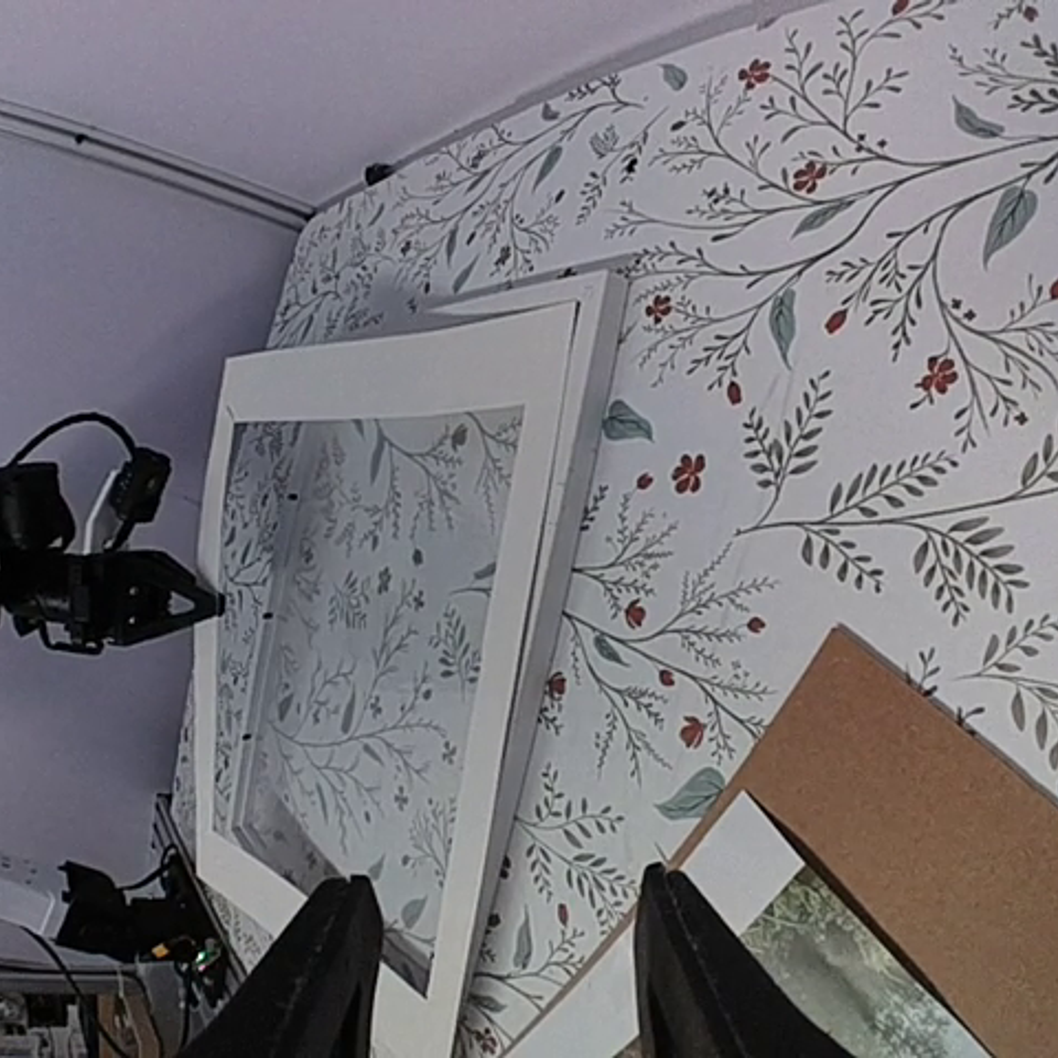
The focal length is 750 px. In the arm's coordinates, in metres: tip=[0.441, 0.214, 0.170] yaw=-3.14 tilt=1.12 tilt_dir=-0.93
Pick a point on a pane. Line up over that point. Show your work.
Pane: pixel (362, 527)
Going straight down, the gripper lands at: (924, 814)
Gap right in the image ≈ -0.342 m
Gap up in the image ≈ 0.199 m
Image right, in the arm's axes = (cos(yaw), sin(yaw)) = (cos(-3.14), sin(-3.14)) = (-1.000, -0.002)
Image up, in the arm's axes = (-sin(yaw), cos(yaw)) = (0.002, -1.000)
Move = gap right × image right + gap up × image up = -0.342 × (-1.000, -0.002) + 0.199 × (0.002, -1.000) = (0.342, -0.198) m
New position = tip + move = (0.441, 0.214) + (0.342, -0.198) = (0.783, 0.016) m
Distance to move = √(0.342² + (-0.198)²) = 0.395 m
Lined up before moving (within 0.02 m)? 0.395 ≥ 0.02, so no
